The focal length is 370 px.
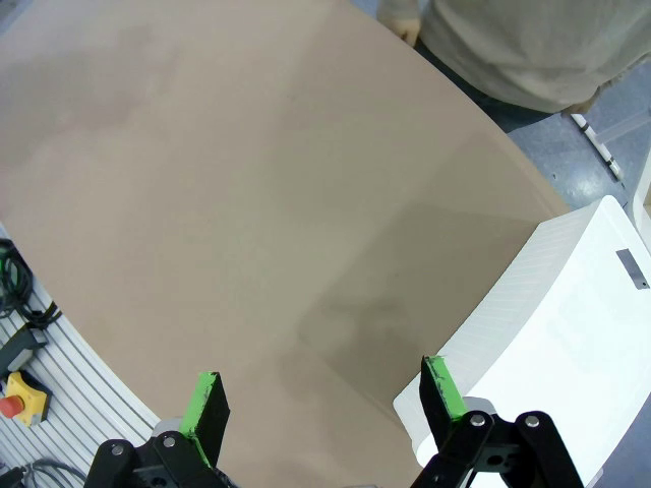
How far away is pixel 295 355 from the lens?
417mm

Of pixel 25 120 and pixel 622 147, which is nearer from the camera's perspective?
pixel 25 120

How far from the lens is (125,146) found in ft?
1.383

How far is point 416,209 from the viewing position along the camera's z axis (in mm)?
438

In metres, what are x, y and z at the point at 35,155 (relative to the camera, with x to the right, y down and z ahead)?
(-0.431, -0.143, 0.411)

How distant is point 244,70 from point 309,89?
0.302 feet

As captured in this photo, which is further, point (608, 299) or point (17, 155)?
point (17, 155)

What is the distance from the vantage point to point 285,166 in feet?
1.419

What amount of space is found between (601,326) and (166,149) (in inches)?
22.54

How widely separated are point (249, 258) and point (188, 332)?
117 millimetres

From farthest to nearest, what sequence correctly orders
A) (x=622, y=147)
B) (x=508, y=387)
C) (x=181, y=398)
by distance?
(x=622, y=147) > (x=181, y=398) > (x=508, y=387)

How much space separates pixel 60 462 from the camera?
49.8 centimetres

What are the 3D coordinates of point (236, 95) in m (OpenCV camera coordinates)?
(-0.115, -0.201, 0.435)

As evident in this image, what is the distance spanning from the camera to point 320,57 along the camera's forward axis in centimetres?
44.6

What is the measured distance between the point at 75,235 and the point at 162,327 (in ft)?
0.575

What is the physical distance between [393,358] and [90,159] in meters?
0.473

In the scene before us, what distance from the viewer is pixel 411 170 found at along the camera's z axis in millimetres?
442

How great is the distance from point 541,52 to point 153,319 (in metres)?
0.629

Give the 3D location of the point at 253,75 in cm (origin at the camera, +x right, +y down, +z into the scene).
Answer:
(-9.4, -23.0, 43.9)

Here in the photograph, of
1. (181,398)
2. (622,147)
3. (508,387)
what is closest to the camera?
(508,387)

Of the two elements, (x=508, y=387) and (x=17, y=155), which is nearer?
(x=508, y=387)

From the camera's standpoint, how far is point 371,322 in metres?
0.425

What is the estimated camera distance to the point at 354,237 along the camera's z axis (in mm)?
431
